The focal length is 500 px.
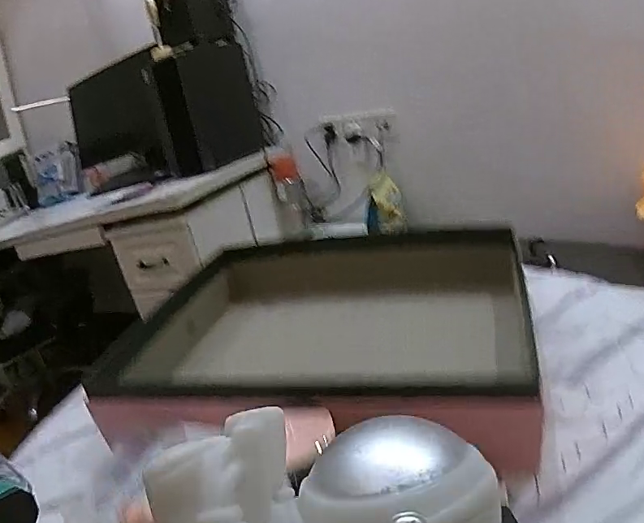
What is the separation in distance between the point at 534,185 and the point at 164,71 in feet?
3.492

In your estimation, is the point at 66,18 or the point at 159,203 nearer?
the point at 159,203

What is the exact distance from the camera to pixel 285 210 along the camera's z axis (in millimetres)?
1562

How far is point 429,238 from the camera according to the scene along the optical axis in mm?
441

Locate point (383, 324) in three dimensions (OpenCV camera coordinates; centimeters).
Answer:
(4.9, 5.0, 39.7)

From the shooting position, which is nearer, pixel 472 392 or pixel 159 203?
pixel 472 392

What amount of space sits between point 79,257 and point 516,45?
6.781ft

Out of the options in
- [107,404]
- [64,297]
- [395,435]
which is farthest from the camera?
[64,297]

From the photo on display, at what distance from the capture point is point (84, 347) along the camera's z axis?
80.02 inches

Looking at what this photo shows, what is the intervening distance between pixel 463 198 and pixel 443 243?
1054 millimetres

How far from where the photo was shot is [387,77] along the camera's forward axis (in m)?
1.393

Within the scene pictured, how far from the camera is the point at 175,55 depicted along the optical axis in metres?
1.265

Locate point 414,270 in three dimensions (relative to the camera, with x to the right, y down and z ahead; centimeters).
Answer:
(8.3, 0.6, 44.8)

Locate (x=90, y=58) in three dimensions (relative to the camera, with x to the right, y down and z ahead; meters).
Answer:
(-0.949, -0.913, 1.838)

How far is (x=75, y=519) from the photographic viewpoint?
25.2cm

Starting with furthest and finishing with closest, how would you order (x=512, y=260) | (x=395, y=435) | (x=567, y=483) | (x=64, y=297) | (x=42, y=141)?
1. (x=42, y=141)
2. (x=64, y=297)
3. (x=512, y=260)
4. (x=567, y=483)
5. (x=395, y=435)

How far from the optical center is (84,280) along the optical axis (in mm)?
1935

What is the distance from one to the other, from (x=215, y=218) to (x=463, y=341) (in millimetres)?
1048

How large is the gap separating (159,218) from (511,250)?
1012mm

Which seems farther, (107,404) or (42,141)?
(42,141)

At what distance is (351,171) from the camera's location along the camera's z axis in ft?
5.073

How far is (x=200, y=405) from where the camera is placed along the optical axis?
27.3cm

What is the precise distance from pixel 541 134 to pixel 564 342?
43.25 inches
